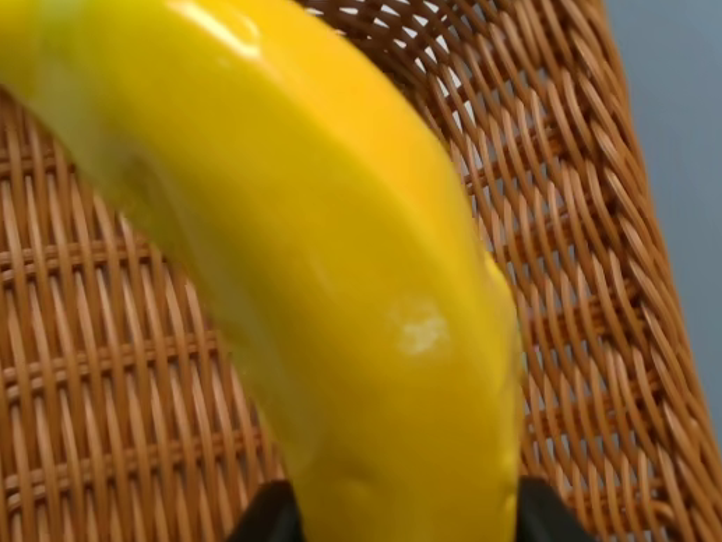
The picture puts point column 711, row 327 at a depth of 13 in.
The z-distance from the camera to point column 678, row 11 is 13 in.
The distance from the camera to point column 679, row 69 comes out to 13 in.
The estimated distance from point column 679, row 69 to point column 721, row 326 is 4 in.
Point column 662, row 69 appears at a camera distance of 13 in.
